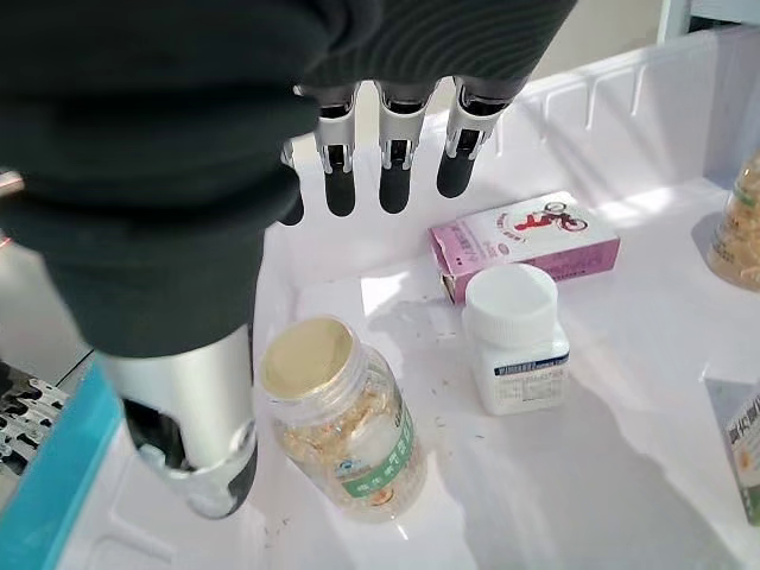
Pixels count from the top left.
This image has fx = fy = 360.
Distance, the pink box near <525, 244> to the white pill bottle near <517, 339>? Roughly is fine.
Approximately 113 mm
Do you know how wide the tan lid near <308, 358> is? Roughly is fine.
Approximately 34 mm
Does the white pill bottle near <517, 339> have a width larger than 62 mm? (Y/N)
N
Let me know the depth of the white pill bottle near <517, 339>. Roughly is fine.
Approximately 152 mm
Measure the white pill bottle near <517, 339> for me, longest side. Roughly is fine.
Approximately 75 mm
